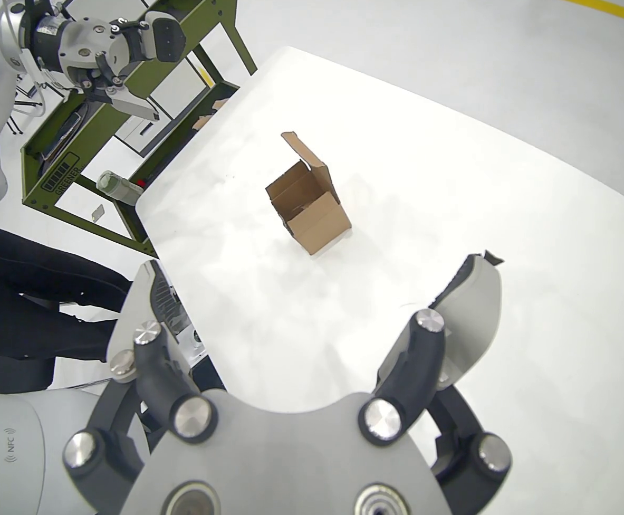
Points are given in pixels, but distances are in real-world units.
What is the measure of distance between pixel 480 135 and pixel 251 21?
2.178 meters

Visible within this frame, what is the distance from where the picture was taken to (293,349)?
403mm

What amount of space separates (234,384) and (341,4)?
214.0cm

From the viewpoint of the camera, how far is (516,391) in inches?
11.73

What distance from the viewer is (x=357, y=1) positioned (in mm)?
1422

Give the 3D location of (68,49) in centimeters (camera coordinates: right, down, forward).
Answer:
(-25.1, -21.4, 21.3)

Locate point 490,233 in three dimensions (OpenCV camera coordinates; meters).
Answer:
(0.244, -0.034, 0.349)

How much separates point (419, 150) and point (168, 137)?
857 mm

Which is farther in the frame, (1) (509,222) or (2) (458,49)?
(2) (458,49)

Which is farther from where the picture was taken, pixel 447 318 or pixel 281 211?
pixel 281 211

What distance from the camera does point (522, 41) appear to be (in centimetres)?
102.0

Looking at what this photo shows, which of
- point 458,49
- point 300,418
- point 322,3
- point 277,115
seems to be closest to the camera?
point 300,418

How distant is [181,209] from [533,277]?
0.664 m

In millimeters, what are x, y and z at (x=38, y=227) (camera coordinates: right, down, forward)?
(-2193, -229, 1797)

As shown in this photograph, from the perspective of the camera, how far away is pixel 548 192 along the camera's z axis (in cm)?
33.3

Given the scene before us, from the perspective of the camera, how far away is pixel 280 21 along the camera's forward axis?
1595 mm

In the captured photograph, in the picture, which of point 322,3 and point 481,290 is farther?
point 322,3

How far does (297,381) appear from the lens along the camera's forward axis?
1.275 feet

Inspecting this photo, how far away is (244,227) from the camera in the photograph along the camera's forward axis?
500 mm

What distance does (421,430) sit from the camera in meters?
0.320

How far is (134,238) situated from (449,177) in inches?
33.02

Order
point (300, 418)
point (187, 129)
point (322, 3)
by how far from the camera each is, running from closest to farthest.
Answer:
point (300, 418) < point (187, 129) < point (322, 3)

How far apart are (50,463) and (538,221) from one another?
0.676 metres
